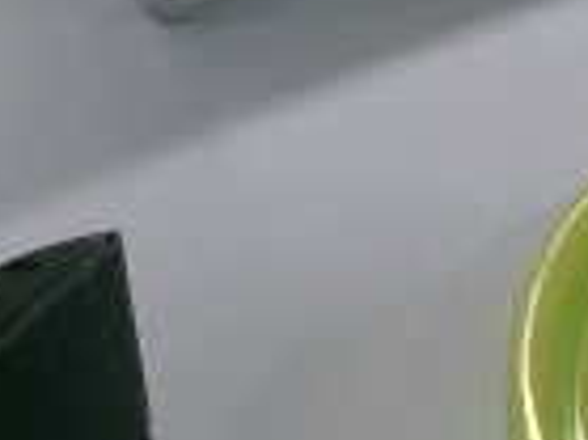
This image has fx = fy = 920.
Say the depth of the spot at pixel (27, 69). (in m) 0.26
How far is the spot at pixel (10, 302) away from the spot at pixel (513, 10)? (in m) 0.20
distance camera the spot at pixel (357, 370)
(in m) 0.18
Which is farther away in this picture, the spot at pixel (387, 268) or the spot at pixel (513, 10)? spot at pixel (513, 10)
